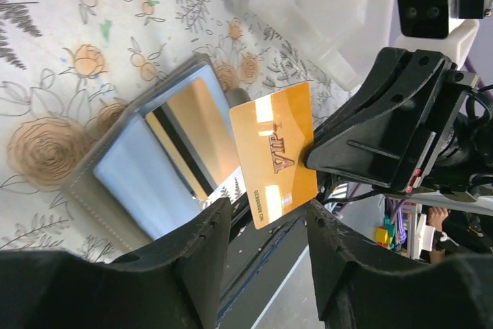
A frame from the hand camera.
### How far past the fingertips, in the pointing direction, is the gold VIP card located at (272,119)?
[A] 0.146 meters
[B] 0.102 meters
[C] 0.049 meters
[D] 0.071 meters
[C]

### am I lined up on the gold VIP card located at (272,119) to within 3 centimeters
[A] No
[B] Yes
[B]

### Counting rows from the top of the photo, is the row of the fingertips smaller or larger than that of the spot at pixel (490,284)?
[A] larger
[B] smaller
[B]

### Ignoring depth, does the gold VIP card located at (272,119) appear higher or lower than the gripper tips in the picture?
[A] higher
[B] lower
[A]

